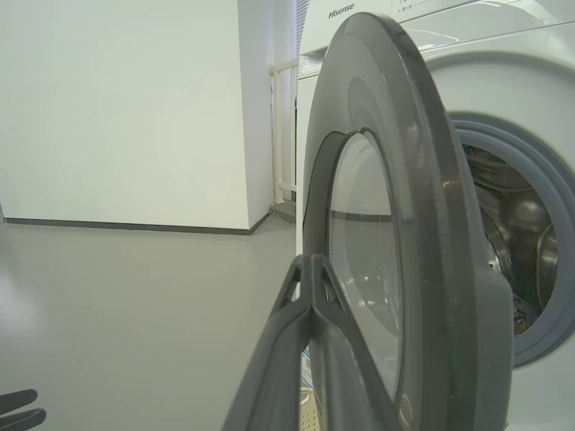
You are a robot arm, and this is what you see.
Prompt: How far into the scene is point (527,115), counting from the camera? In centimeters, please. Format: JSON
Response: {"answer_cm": 25}

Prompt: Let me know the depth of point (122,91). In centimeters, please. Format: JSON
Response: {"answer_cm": 162}

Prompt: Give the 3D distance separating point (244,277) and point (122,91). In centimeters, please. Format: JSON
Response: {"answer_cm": 124}

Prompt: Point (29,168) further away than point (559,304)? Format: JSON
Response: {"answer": true}

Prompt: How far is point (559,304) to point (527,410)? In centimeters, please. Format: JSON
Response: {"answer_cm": 13}

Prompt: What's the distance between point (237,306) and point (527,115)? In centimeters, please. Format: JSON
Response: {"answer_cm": 96}

